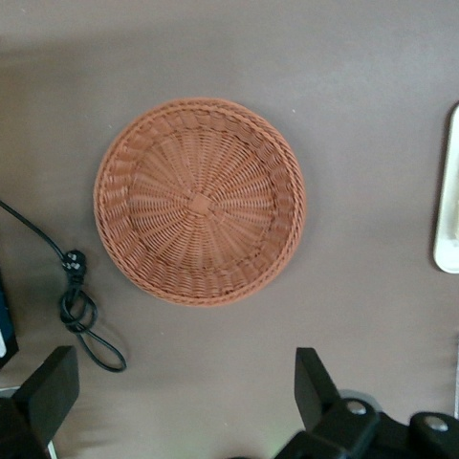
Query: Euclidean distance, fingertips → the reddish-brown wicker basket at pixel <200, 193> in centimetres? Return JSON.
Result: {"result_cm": 40.0}
